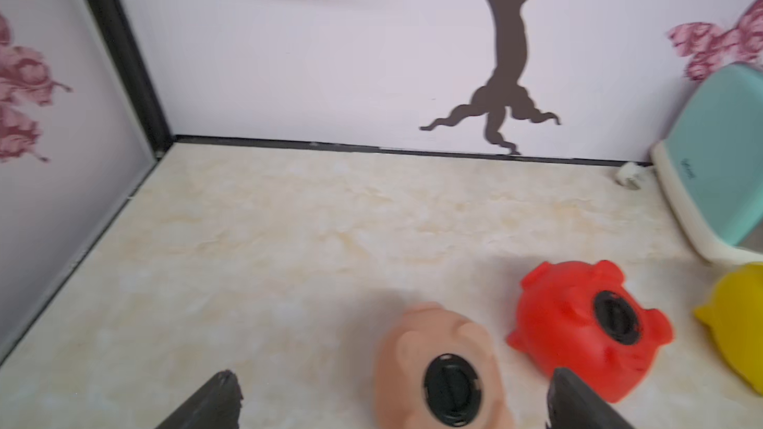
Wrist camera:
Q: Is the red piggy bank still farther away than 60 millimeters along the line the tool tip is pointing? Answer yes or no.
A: yes
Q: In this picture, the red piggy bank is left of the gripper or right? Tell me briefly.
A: Looks like right.
